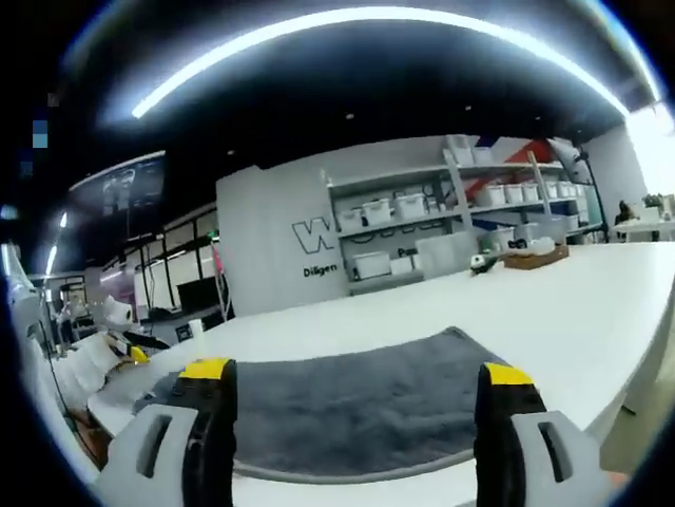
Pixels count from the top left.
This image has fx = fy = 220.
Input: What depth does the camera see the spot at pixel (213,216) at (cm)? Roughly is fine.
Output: Around 351 centimeters.
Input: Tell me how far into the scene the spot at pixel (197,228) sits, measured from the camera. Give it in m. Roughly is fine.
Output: Its depth is about 3.52 meters.
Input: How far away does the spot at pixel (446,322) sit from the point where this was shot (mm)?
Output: About 530 millimeters.
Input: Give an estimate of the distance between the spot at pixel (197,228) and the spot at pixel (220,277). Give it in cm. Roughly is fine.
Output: Best guess: 168 centimeters.
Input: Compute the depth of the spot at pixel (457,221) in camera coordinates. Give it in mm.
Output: Around 2865 millimeters.
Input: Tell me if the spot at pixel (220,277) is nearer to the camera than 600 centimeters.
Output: Yes.
